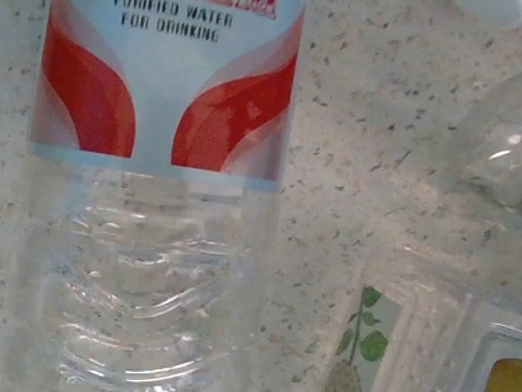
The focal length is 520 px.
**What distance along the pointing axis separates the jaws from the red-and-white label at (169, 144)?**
Roughly 2.9cm.

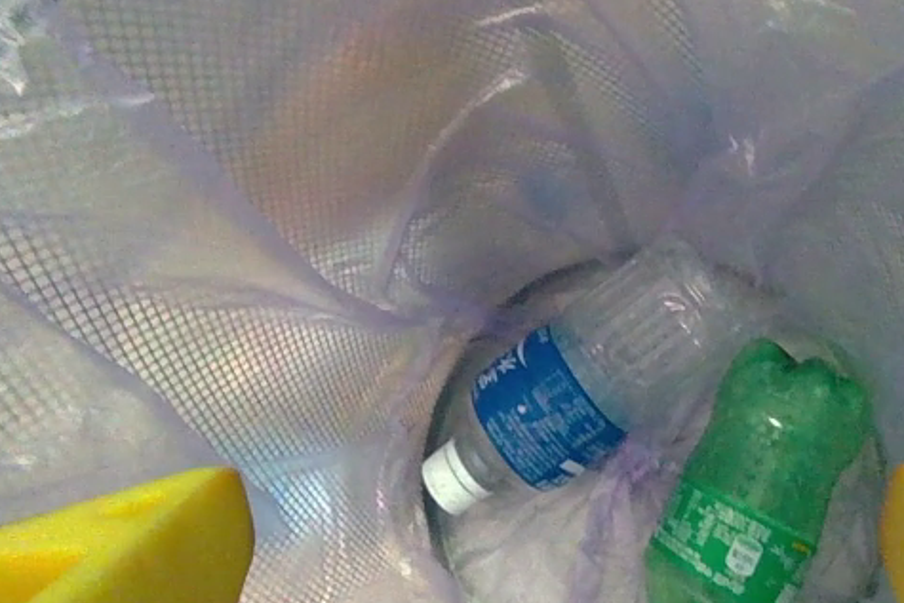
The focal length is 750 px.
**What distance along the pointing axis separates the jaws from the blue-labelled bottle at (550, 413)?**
Roughly 18.1cm.

